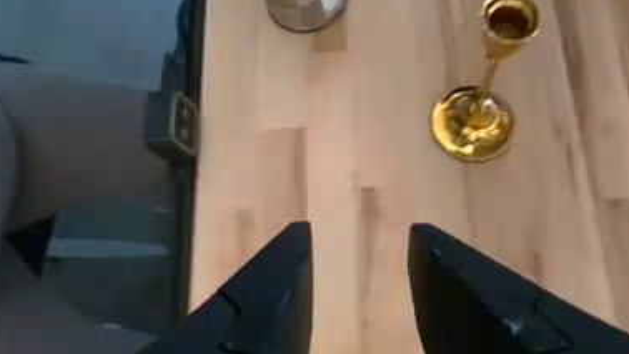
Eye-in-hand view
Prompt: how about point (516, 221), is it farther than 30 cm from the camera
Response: yes

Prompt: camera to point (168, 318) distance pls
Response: approx. 43.5 cm

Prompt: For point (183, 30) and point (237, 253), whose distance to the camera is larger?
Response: point (183, 30)

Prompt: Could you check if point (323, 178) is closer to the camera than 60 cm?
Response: yes

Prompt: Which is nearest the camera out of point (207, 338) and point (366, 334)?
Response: point (207, 338)

